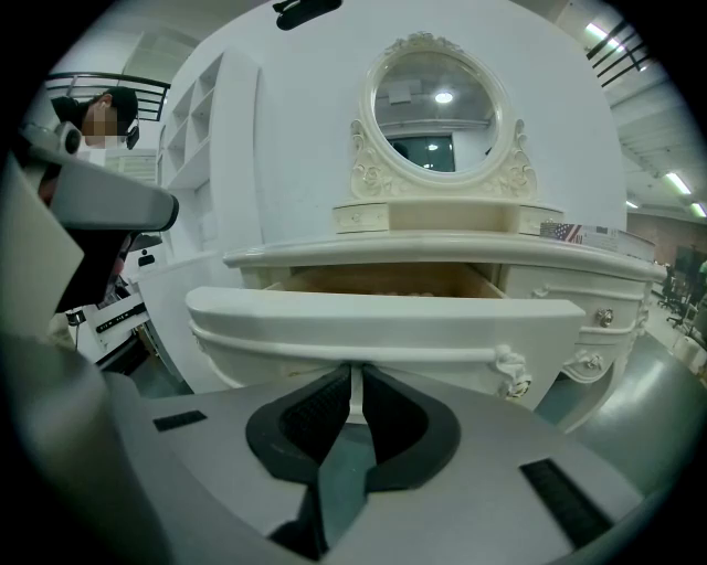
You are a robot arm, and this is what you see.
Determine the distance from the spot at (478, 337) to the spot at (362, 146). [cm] They're about 66.7cm apart.
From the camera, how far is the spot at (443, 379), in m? That's 0.097m.
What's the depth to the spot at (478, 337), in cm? The depth is 8.8cm.
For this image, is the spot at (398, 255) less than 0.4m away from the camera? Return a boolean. True
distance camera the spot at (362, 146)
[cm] It's 49.8cm away.
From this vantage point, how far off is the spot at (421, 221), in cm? That's 48.8cm.
